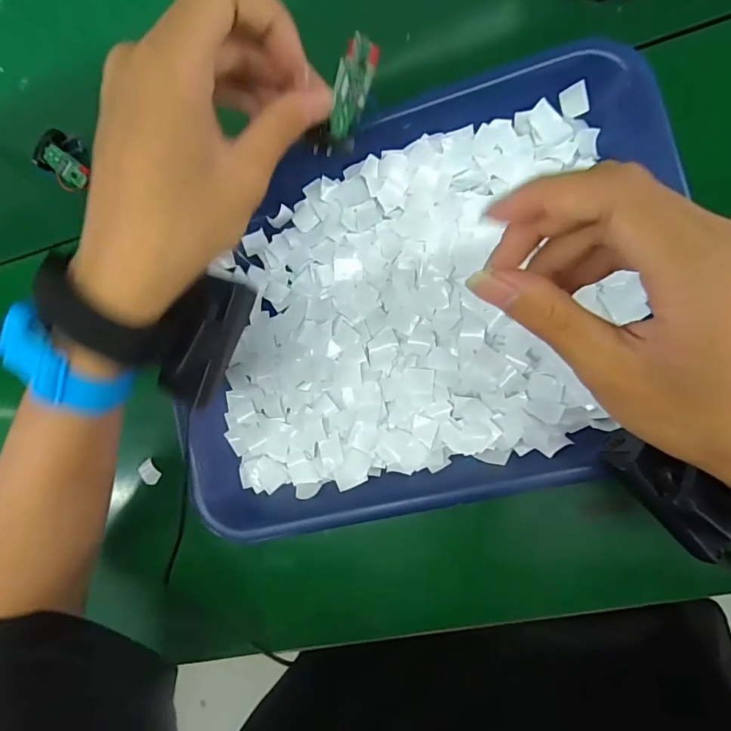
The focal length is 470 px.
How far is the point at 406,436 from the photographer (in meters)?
0.310

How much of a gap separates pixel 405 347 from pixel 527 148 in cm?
15.1

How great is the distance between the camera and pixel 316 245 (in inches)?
13.09

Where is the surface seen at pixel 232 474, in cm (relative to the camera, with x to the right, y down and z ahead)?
(-9.3, 7.7, 33.3)

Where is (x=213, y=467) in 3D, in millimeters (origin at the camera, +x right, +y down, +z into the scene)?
(-106, 70, 328)

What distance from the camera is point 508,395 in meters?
0.300

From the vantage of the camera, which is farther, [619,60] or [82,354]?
[619,60]

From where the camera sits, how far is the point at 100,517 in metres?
0.289

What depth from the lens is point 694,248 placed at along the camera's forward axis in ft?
0.457

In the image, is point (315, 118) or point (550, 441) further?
point (550, 441)

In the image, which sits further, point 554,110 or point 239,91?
point 554,110

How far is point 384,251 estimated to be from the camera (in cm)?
32.1

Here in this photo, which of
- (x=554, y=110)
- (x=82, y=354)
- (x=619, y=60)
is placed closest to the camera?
(x=82, y=354)

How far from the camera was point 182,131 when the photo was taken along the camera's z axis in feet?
0.601

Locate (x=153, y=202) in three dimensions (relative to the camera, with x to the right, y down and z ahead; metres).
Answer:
(-0.083, -0.064, 0.185)

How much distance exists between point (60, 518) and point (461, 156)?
32.2cm

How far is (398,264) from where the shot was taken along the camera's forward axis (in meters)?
0.314

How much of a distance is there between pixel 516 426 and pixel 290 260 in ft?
0.629

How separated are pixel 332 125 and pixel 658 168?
0.194m

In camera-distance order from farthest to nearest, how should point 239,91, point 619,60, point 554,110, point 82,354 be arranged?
1. point 554,110
2. point 619,60
3. point 239,91
4. point 82,354

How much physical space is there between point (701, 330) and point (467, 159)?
0.205 meters

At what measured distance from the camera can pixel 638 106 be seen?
273 mm

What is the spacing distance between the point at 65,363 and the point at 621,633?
1.116 feet
